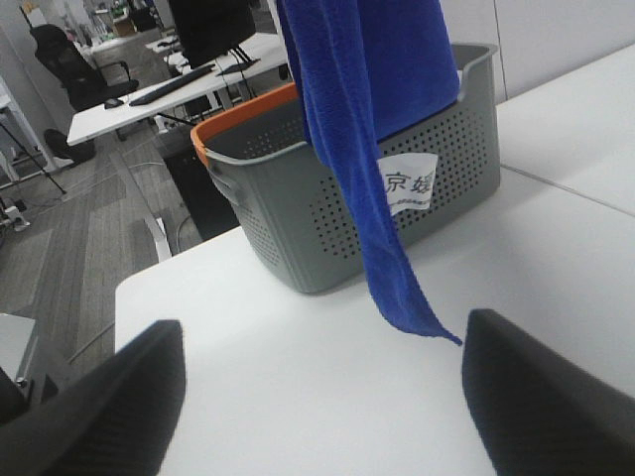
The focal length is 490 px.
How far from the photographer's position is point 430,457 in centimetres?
39.1

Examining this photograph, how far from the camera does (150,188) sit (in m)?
3.15

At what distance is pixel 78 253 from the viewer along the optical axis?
8.665 feet

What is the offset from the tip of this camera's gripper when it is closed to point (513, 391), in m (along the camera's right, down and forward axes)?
(0.037, 0.001, -0.026)

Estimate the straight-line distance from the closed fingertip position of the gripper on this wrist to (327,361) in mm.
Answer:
410

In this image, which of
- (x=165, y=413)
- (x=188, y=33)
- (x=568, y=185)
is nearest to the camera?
(x=165, y=413)

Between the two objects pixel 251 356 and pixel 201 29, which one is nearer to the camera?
pixel 251 356

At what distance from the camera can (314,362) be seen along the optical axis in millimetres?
518

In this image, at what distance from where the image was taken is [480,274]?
56.1 cm

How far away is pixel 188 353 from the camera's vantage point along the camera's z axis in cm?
59.3

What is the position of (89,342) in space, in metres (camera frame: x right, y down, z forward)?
(-0.863, 0.461, 1.896)

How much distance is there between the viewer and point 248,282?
68.9 cm

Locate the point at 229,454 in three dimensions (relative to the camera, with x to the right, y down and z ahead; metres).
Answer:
(-0.079, 0.210, 0.450)

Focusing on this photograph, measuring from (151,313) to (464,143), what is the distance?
1.558 feet

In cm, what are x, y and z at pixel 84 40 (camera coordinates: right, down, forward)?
(-178.5, -138.7, 384.3)

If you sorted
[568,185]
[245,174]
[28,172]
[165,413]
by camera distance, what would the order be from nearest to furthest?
[165,413] < [245,174] < [568,185] < [28,172]

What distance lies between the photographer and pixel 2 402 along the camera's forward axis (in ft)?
1.64

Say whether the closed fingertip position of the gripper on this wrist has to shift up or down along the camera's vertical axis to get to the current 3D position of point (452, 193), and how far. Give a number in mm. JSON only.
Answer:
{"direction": "up", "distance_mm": 66}

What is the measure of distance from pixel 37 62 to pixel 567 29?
3.94m

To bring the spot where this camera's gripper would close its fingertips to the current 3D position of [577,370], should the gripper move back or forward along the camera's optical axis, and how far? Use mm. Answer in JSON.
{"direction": "back", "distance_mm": 31}

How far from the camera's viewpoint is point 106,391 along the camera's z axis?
0.277 feet

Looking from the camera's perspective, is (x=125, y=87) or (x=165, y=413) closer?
(x=165, y=413)

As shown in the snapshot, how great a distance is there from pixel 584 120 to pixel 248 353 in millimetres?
644

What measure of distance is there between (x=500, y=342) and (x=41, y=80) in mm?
4464

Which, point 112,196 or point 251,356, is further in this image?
point 112,196

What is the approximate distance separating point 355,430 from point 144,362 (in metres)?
0.38

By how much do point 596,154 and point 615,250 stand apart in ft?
0.75
